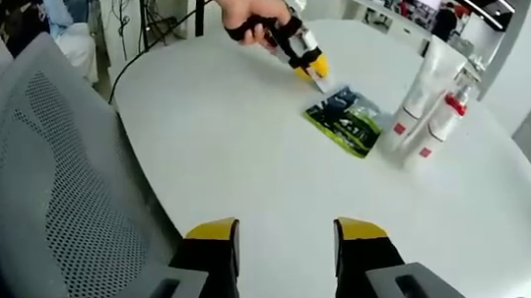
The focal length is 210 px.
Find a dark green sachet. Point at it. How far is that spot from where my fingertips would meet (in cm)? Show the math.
Where the fingertips would meet: pixel (303, 215), depth ≈ 12.8 cm
Dark green sachet: pixel (347, 120), depth ≈ 33.1 cm
Ahead = object depth − fingertip depth = 33.1 − 12.8 = 20.3 cm
Right of the fingertips ≈ 8.8 cm
Down from the fingertips ≈ -7.2 cm
Total distance = √(ahead² + right² + down²) = √(20.3² + 8.8² + (-7.2)²) = 23.3 cm
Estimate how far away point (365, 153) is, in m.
0.288
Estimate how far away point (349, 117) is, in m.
0.337
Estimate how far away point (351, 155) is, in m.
0.283
